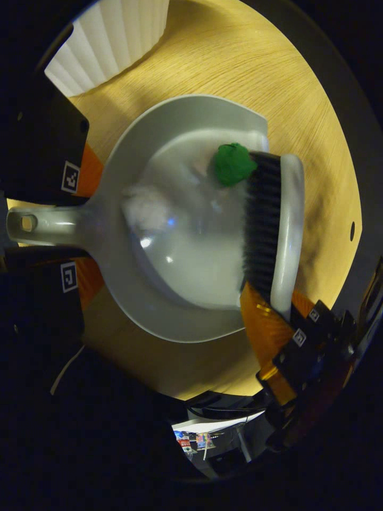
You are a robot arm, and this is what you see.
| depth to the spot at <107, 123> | 12 centimetres |
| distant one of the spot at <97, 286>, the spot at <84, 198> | the spot at <97, 286> |
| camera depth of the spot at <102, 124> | 12 centimetres |
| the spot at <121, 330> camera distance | 20 centimetres |
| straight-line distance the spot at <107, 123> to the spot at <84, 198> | 11 centimetres |
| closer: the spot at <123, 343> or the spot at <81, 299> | the spot at <81, 299> |
